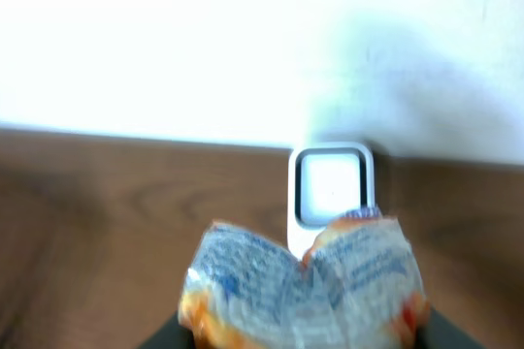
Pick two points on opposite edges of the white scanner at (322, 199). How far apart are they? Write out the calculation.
True span ≈ 8.5 cm
Edges: (287, 201), (374, 197)
Apparent span = sqrt((374 - 287)^2 + (201 - 197)^2) = 87 px
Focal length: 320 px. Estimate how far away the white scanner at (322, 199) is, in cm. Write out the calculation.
Depth = focal length * true span / apparent span = 320 * 8.5 / 87 = 31.3 cm
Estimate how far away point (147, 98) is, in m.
0.428
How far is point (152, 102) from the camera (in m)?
0.431
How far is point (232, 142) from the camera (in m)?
0.462
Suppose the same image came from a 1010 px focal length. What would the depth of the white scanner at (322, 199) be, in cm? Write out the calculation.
Depth = focal length * true span / apparent span = 1010 * 8.5 / 87 = 98.7 cm
